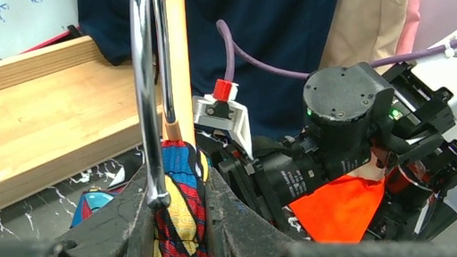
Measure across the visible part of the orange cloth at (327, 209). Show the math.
Actual span ≈ 12.6 cm
Edge pixels: (292, 209), (376, 209)
Apparent span = 376 - 292 = 84 px
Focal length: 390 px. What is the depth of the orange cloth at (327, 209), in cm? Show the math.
Depth = focal length * actual span / apparent span = 390 * 12.6 / 84 = 58.5 cm
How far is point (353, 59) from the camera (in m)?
0.561
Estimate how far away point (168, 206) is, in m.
0.112
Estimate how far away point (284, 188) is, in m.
0.362
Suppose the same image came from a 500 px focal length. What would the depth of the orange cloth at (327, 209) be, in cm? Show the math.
Depth = focal length * actual span / apparent span = 500 * 12.6 / 84 = 75.0 cm
